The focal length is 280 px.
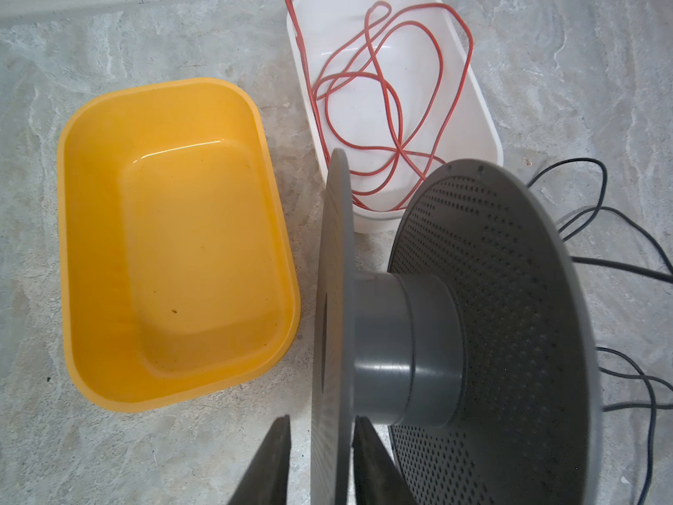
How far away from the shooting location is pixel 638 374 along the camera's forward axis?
0.286 m

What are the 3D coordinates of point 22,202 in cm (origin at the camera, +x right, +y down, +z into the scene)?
(-31.3, -4.8, 26.6)

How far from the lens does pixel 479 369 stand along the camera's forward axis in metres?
0.119

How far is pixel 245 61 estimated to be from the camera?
0.344 m

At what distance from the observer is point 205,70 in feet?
1.097

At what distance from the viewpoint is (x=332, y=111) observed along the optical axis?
332 mm

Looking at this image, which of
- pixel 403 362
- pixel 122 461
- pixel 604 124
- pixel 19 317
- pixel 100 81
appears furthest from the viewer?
pixel 604 124

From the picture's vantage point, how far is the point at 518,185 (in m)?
0.109

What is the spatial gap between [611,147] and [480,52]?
190 mm

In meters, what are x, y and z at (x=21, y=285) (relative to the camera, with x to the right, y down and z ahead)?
(-0.293, 0.028, 0.244)

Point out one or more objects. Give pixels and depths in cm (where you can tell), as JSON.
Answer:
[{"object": "grey perforated spool", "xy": [407, 345], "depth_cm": 13.1}, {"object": "tangled red wire", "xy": [389, 87]}, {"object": "yellow bin", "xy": [175, 240], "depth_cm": 26.7}, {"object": "white bin", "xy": [486, 131], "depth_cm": 27.0}]

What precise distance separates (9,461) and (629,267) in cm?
60.5

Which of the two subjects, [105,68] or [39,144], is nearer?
[39,144]

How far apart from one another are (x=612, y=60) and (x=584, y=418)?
20.50 inches

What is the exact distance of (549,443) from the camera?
3.31 inches

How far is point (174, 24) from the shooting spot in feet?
1.147

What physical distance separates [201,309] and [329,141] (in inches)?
8.37

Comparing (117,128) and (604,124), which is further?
(604,124)
